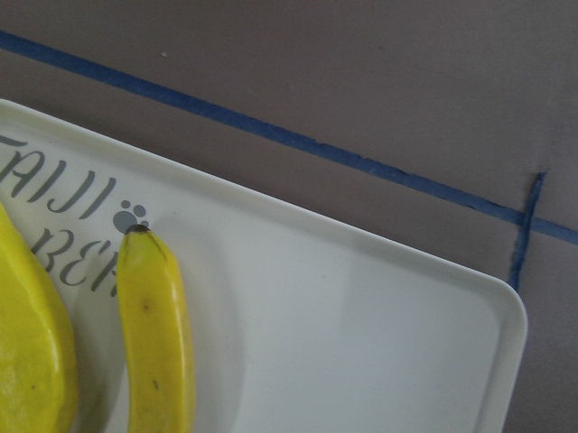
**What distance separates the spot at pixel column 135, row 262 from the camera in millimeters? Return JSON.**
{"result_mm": 214}

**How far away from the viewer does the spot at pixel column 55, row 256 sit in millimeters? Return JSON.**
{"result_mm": 234}

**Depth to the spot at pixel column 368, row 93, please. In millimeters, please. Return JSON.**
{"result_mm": 284}

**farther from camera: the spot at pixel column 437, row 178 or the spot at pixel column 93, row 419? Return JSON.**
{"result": "spot at pixel column 437, row 178"}

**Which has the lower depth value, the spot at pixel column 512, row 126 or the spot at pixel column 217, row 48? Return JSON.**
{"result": "spot at pixel column 217, row 48"}

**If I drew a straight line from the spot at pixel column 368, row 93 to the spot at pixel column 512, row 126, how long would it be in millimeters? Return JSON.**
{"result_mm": 113}

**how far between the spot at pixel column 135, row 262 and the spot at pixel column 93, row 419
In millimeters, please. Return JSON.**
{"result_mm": 97}

